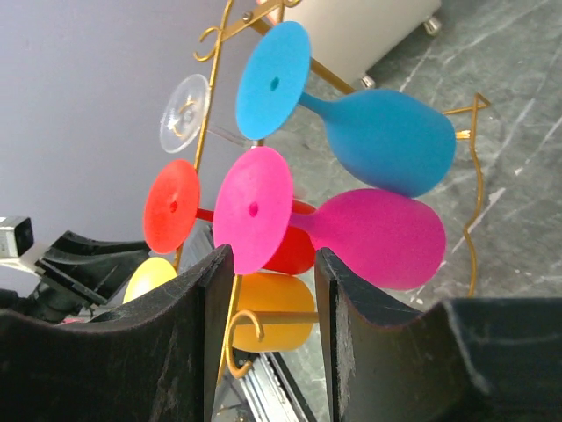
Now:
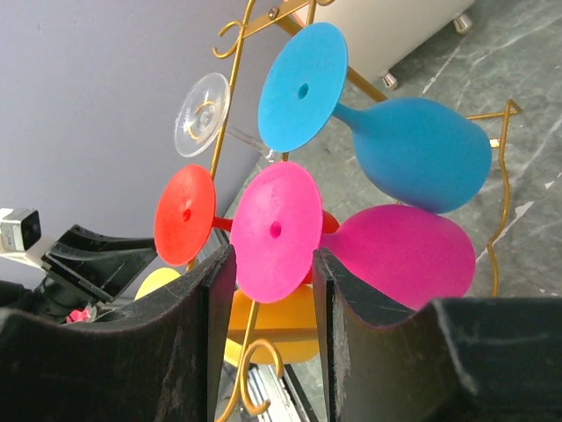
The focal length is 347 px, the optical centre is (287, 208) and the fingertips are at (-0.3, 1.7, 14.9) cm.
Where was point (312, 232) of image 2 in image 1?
[285, 209]
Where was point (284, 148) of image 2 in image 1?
[258, 135]
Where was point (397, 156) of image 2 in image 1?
[366, 143]
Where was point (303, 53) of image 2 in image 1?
[273, 49]
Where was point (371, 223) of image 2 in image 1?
[346, 207]
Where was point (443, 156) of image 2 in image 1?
[408, 141]
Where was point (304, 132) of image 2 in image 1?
[276, 120]
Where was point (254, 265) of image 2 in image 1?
[235, 243]
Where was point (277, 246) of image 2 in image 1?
[255, 224]
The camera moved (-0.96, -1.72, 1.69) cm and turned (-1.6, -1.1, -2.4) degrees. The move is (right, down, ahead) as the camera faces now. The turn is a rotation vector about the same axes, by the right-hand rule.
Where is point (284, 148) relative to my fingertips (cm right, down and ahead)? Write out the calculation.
In image 1: (258, 135)
Lens distortion: small
With the camera's turn undone = (258, 135) rotated by (1.6, 1.1, 2.4) degrees = (268, 124)
Parallax in y = 124 - 148 = -24 px
Pixels from centre = 124 - 208 = -84 px
Depth = (focal length * move down - pixels from centre * move ahead) / parallax = (347 * (-1.72) - (-84) * 1.69) / (-24) = (-596.84 - (-141.96)) / (-24) = -454.88 / (-24) = 19.0 cm
Right of the camera = (x - centre x) * depth / focal length = (284 - 287) * 19.0 / 347 = -0.2 cm
Down from the camera = (y - centre y) * depth / focal length = (148 - 208) * 19.0 / 347 = -3.3 cm
Offset = (right, down, depth) - fingertips = (-0.2, -3.3, 19.0) - (-0.3, 1.7, 14.9) = (0.1, -5.0, 4.1) cm
Would closing now pinch that exact spot? no
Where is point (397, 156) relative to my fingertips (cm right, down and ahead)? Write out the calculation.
In image 1: (366, 143)
Lens distortion: small
With the camera's turn undone = (366, 143) rotated by (1.6, 1.1, 2.4) degrees = (376, 136)
Parallax in x = 376 - 397 = -21 px
Pixels from centre = 376 - 287 = 89 px
Depth = (focal length * move right - pixels from centre * move ahead) / parallax = (347 * (-0.96) - 89 * 1.69) / (-21) = (-333.12 - 150.41) / (-21) = -483.53 / (-21) = 23.0 cm
Right of the camera = (x - centre x) * depth / focal length = (397 - 287) * 23.0 / 347 = 7.3 cm
Down from the camera = (y - centre y) * depth / focal length = (156 - 208) * 23.0 / 347 = -3.4 cm
Offset = (right, down, depth) - fingertips = (7.3, -3.4, 23.0) - (-0.3, 1.7, 14.9) = (7.6, -5.1, 8.1) cm
Would closing now pinch that exact spot? no
